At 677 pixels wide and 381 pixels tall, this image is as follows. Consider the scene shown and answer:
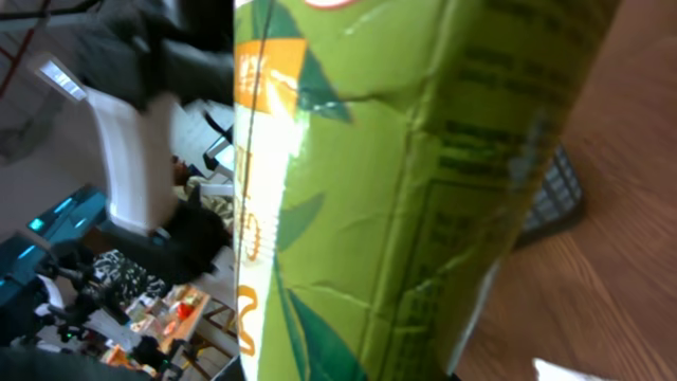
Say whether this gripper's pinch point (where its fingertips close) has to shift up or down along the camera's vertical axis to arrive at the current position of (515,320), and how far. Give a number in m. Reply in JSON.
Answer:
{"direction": "down", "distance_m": 0.160}

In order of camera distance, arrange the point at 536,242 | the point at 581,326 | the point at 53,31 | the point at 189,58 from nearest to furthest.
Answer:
the point at 189,58, the point at 581,326, the point at 536,242, the point at 53,31

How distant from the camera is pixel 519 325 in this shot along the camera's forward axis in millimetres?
494

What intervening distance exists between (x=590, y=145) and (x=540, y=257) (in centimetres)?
27.6

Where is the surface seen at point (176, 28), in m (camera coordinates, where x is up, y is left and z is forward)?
(0.125, 0.124, 0.265)

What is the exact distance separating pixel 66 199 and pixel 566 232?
5.005 m

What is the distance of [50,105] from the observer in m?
3.995

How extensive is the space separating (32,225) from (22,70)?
1.761 m

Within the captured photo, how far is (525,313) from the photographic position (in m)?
0.502

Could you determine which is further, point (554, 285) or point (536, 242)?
point (536, 242)

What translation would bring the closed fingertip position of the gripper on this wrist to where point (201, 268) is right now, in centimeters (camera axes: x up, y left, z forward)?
(-6.6, 17.0, 34.0)

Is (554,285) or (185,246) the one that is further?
(554,285)

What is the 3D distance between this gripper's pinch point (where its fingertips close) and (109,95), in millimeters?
309

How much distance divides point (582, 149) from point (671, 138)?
0.130 meters

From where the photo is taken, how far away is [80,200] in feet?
13.499

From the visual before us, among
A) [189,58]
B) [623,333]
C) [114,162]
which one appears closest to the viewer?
[189,58]

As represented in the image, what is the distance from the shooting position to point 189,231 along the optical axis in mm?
447

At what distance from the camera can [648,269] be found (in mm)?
434

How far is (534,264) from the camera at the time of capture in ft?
1.814

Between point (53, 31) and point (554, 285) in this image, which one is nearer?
point (554, 285)

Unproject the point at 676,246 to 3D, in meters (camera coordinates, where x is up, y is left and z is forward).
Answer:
(-0.073, -0.434, 0.434)

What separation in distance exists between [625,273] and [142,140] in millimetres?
606

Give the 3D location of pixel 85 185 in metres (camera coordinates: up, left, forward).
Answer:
(0.039, 3.063, 4.162)

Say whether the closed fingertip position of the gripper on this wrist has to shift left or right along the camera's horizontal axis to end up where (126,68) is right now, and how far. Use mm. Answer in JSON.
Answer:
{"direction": "left", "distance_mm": 173}

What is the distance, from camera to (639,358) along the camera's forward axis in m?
0.377

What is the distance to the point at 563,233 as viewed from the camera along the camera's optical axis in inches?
21.96

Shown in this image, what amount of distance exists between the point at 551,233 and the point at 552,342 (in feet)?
0.630
